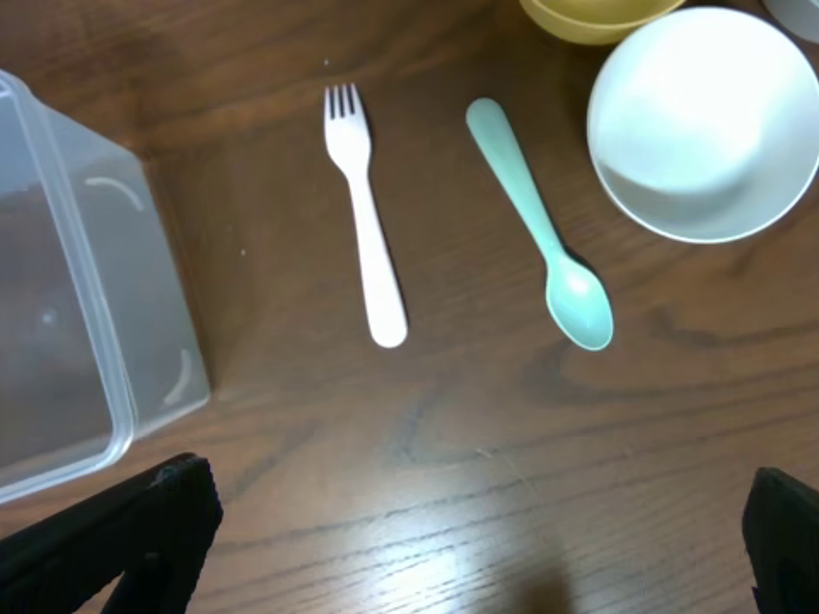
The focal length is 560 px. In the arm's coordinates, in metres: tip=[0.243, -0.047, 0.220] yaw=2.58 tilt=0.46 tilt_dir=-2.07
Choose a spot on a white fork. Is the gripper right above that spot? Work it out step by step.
White fork: pixel (347, 125)
Spot straight below the gripper: (486, 377)
Error right in the picture: about -0.083 m
Error up in the picture: about 0.147 m
Picture right, in the arm's axes = (cos(yaw), sin(yaw)) = (cos(2.58), sin(2.58)) = (-0.846, 0.533)
Picture up, in the arm's axes = (-sin(yaw), cos(yaw)) = (-0.533, -0.846)
Move = error right * picture right + error up * picture up = -0.083 * (-0.846, 0.533) + 0.147 * (-0.533, -0.846) = (-0.008, -0.169) m
Goal = tip + move = (0.243, -0.047) + (-0.008, -0.169) = (0.235, -0.216) m
Distance to move = sqrt((-0.008)^2 + (-0.169)^2) = 0.169 m
Lined up (within 0.02 m)? 0.169 >= 0.02, so no
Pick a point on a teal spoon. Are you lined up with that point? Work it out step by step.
Teal spoon: pixel (577, 304)
Spot straight below the gripper: (486, 377)
Error right in the picture: about 0.052 m
Error up in the picture: about 0.043 m
Picture right, in the arm's axes = (cos(yaw), sin(yaw)) = (cos(2.58), sin(2.58)) = (-0.846, 0.533)
Picture up, in the arm's axes = (-sin(yaw), cos(yaw)) = (-0.533, -0.846)
Move = error right * picture right + error up * picture up = 0.052 * (-0.846, 0.533) + 0.043 * (-0.533, -0.846) = (-0.067, -0.009) m
Goal = tip + move = (0.243, -0.047) + (-0.067, -0.009) = (0.176, -0.056) m
Distance to move = sqrt((-0.067)^2 + (-0.009)^2) = 0.068 m
Lined up (within 0.02 m)? 0.068 >= 0.02, so no
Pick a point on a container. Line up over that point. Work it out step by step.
Container: pixel (70, 369)
Spot straight below the gripper: (486, 377)
Error right in the picture: about -0.254 m
Error up in the picture: about 0.002 m
Picture right, in the arm's axes = (cos(yaw), sin(yaw)) = (cos(2.58), sin(2.58)) = (-0.846, 0.533)
Picture up, in the arm's axes = (-sin(yaw), cos(yaw)) = (-0.533, -0.846)
Move = error right * picture right + error up * picture up = -0.254 * (-0.846, 0.533) + 0.002 * (-0.533, -0.846) = (0.214, -0.137) m
Goal = tip + move = (0.243, -0.047) + (0.214, -0.137) = (0.457, -0.184) m
Distance to move = sqrt(0.214^2 + (-0.137)^2) = 0.254 m
Lined up to begin with (within 0.02 m)? 0.254 >= 0.02, so no
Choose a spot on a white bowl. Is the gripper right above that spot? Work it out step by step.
White bowl: pixel (707, 108)
Spot straight below the gripper: (486, 377)
Error right in the picture: about 0.127 m
Error up in the picture: about 0.158 m
Picture right, in the arm's axes = (cos(yaw), sin(yaw)) = (cos(2.58), sin(2.58)) = (-0.846, 0.533)
Picture up, in the arm's axes = (-sin(yaw), cos(yaw)) = (-0.533, -0.846)
Move = error right * picture right + error up * picture up = 0.127 * (-0.846, 0.533) + 0.158 * (-0.533, -0.846) = (-0.192, -0.066) m
Goal = tip + move = (0.243, -0.047) + (-0.192, -0.066) = (0.051, -0.113) m
Distance to move = sqrt((-0.192)^2 + (-0.066)^2) = 0.203 m
Lined up (within 0.02 m)? 0.203 >= 0.02, so no
